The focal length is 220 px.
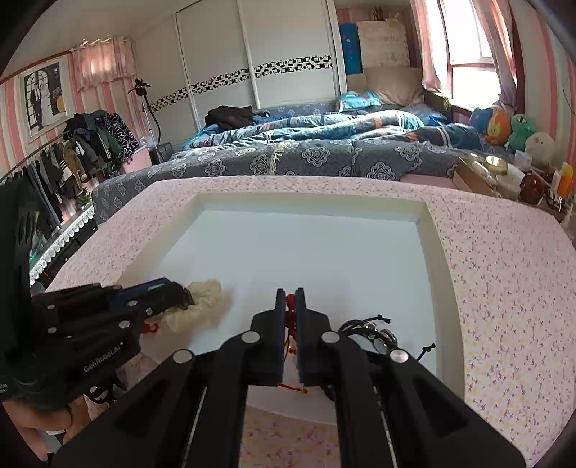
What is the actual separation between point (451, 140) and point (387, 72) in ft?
5.826

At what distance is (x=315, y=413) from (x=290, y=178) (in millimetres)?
366

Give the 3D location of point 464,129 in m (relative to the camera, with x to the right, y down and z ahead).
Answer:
(0.728, -0.445, 0.620)

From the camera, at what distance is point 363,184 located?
1.150ft

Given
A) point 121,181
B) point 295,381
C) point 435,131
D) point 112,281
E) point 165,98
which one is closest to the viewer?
point 295,381

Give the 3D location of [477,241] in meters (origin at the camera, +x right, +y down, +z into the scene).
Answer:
(0.248, 0.006, 0.213)

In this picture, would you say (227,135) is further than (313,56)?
No

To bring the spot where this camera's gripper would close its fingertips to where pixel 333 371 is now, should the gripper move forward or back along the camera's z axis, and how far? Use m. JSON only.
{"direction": "back", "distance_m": 0.064}

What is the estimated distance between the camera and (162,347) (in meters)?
0.166

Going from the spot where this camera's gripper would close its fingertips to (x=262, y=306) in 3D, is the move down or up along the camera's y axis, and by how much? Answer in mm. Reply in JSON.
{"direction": "down", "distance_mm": 27}

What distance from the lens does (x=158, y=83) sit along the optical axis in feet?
7.421

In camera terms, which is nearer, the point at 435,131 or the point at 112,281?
the point at 112,281

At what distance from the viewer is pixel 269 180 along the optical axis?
1.330 feet

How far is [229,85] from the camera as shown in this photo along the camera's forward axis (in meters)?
2.238

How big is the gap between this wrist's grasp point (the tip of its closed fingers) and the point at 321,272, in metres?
0.094

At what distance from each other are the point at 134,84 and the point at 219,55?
5.077 ft

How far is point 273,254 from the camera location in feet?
0.813

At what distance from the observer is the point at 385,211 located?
0.262 meters

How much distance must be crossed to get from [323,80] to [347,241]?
8.135 ft

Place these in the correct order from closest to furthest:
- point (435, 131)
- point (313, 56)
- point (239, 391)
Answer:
point (239, 391) < point (435, 131) < point (313, 56)

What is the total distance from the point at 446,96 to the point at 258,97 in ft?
6.744

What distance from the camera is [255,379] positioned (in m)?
0.065

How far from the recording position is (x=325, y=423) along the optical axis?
11.0 cm

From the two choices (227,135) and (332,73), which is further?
(332,73)

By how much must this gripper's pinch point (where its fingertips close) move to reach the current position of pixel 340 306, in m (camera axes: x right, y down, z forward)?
(0.044, 0.025, 0.055)

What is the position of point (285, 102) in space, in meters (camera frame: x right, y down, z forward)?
(-0.036, -1.573, 2.252)

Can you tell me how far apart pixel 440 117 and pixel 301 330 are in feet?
6.424
